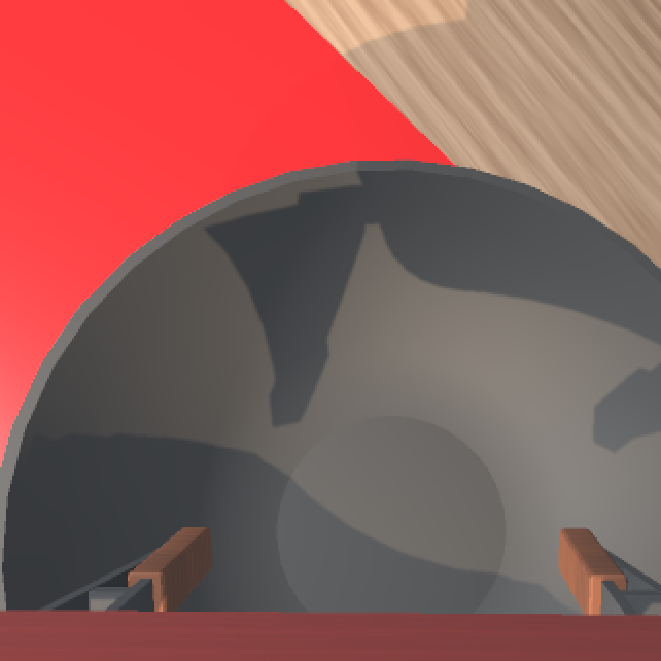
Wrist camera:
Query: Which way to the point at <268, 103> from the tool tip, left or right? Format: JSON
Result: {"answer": "left"}
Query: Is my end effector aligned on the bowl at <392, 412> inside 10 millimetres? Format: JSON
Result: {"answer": false}
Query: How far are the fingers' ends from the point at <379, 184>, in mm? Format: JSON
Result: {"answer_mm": 93}
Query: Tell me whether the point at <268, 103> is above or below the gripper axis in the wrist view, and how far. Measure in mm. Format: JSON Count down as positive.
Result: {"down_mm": -135}
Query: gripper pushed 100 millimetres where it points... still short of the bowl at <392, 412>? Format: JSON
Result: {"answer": false}
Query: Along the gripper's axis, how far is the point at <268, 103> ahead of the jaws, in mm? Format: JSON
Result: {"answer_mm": 101}
